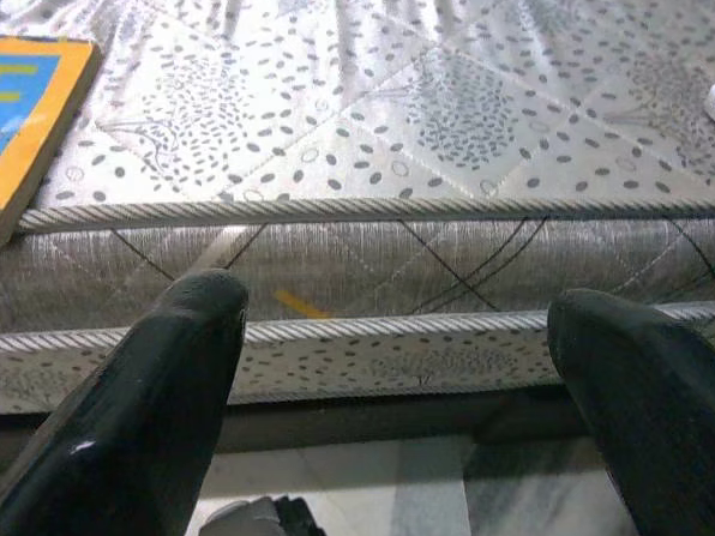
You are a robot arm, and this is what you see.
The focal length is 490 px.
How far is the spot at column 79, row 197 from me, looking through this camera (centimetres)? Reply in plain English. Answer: Roughly 24.9 cm from the viewpoint.
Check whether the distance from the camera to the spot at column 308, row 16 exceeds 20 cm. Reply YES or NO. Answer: YES
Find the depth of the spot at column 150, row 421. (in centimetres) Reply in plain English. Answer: Looks like 6.0 cm.
